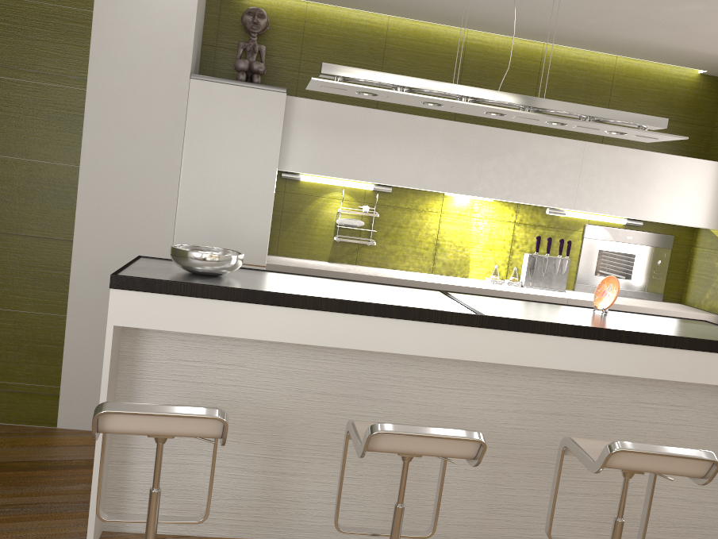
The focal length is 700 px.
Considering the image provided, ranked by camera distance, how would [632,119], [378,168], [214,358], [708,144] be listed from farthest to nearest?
[708,144] > [378,168] > [632,119] > [214,358]

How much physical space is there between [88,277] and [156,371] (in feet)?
4.19

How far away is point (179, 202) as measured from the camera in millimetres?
3964

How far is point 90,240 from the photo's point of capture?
392cm

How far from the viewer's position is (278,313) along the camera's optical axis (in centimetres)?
277

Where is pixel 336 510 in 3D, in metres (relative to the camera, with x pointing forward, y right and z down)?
(2.64, -0.08, 0.91)

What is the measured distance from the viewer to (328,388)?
10.00 ft

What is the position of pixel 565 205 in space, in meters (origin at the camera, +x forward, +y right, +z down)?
(4.44, 1.30, -0.40)

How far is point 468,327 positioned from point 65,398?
8.06 ft

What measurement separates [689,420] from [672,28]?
2.09 metres

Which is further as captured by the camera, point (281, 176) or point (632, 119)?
point (281, 176)

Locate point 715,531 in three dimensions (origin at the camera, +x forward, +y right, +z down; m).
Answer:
(3.42, 1.73, 1.27)

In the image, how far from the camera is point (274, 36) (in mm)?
4374

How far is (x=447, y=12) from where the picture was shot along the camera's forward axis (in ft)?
13.5

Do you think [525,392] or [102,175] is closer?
[525,392]

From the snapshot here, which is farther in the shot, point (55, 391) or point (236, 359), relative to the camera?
point (55, 391)

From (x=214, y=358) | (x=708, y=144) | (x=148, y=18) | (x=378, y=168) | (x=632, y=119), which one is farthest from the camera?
(x=708, y=144)

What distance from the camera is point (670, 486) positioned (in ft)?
11.0

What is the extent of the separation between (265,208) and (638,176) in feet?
7.77

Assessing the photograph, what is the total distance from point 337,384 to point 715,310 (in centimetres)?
292

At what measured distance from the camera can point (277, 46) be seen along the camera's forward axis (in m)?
4.39

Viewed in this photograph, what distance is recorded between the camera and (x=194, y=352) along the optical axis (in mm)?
2942

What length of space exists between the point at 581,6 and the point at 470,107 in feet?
3.77
